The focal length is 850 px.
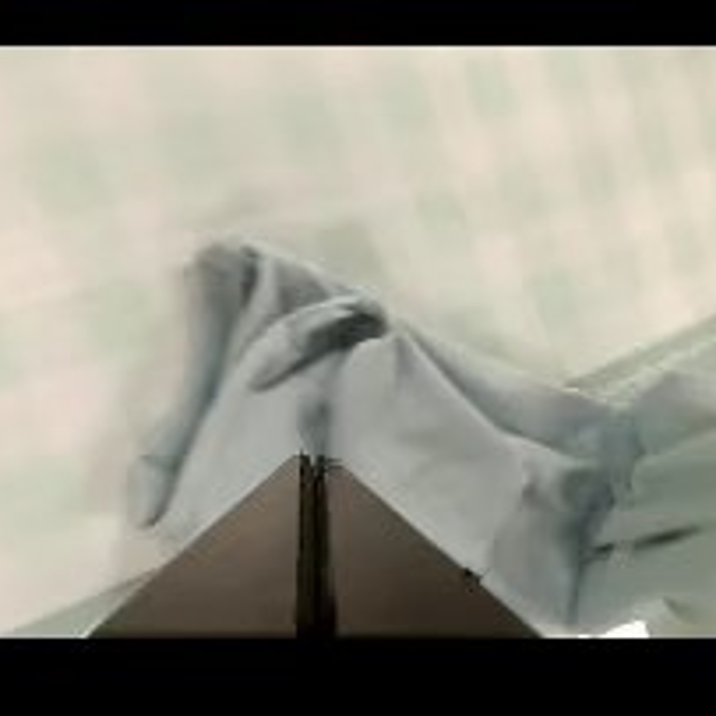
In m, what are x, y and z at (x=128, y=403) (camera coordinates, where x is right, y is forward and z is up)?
(-0.122, 0.448, -0.025)

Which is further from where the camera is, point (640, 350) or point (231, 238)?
point (640, 350)

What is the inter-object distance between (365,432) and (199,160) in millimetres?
185

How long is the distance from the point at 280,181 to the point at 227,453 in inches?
6.36

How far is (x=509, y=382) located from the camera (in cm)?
57.3

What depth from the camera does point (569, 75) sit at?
623 mm

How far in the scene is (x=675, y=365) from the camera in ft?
2.179

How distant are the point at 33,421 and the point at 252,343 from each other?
127 millimetres

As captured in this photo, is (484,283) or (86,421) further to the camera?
(484,283)

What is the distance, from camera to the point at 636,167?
0.656 metres

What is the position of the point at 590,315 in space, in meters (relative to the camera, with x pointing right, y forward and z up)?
(0.169, 0.624, 0.031)

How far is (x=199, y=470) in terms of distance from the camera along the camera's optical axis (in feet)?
1.534

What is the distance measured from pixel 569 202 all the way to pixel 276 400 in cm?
27.3

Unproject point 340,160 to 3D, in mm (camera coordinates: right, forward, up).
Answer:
(-11, 519, 121)

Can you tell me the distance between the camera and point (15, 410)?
419 millimetres

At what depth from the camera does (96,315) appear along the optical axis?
441mm

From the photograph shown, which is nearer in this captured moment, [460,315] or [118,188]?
[118,188]

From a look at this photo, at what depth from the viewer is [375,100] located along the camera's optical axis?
1.752ft

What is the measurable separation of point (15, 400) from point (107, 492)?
67mm

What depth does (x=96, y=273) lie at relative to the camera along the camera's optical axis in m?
0.441

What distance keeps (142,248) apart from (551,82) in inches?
13.06
